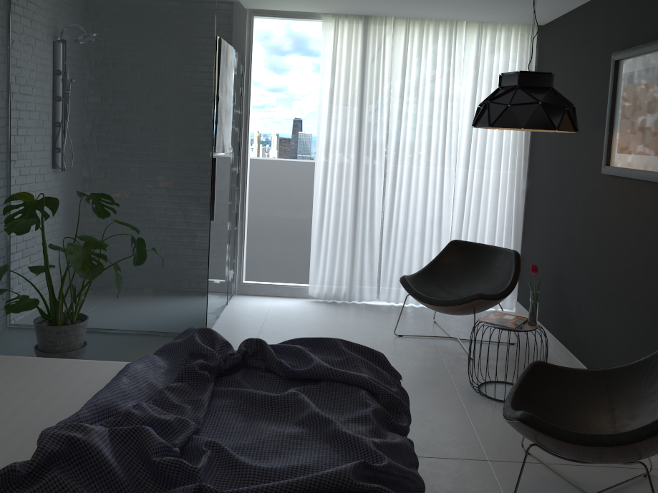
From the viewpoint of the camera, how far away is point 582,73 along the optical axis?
424 centimetres

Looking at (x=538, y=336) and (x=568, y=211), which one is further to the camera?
(x=538, y=336)

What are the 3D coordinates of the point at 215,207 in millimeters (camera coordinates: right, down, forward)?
(-805, -280, 4482)

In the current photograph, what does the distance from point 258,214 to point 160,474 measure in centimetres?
397

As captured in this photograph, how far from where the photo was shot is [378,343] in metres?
4.61

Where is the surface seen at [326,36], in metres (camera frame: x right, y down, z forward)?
(-0.02, -1.78, 5.25)

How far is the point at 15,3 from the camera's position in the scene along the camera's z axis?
417 centimetres

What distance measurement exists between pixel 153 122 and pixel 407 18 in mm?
2321

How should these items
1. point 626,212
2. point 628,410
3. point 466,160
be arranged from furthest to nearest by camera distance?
point 466,160 → point 626,212 → point 628,410

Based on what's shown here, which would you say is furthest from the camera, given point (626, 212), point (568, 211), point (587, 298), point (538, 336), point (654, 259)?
point (538, 336)

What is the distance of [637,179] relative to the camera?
3.41 meters

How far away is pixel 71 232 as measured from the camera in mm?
4448

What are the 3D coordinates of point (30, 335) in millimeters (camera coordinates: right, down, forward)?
(-2034, 605, 4415)

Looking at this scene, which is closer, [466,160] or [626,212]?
[626,212]

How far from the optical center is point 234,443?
6.65 feet

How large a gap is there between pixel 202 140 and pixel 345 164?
1533 mm

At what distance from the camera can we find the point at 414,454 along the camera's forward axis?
217cm

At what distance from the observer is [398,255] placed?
5607 mm

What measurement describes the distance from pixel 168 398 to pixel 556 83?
384 centimetres

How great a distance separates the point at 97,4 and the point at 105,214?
143cm

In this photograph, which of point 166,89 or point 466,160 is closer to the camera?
point 166,89

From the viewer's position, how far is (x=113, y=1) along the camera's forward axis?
4.16m

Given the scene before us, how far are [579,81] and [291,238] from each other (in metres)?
2.73
